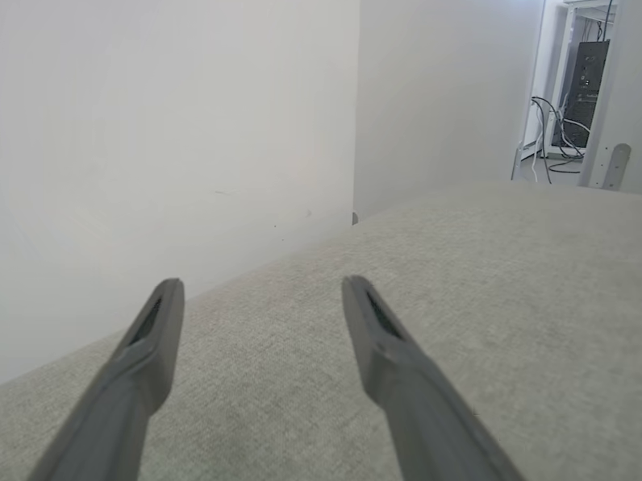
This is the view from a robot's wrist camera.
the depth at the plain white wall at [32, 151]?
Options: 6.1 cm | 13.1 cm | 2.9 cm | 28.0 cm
28.0 cm
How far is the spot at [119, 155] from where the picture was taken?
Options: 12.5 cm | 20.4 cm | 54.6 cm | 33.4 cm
33.4 cm
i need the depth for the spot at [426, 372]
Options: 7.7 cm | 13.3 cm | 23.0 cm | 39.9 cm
7.7 cm
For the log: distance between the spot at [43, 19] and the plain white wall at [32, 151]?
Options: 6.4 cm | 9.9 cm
9.9 cm
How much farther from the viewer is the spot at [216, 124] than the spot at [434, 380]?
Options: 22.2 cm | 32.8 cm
32.8 cm
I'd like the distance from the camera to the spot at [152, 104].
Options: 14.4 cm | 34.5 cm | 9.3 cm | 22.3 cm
34.5 cm
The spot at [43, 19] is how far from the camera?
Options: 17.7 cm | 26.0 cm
26.0 cm
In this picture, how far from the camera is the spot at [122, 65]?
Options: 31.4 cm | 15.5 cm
31.4 cm
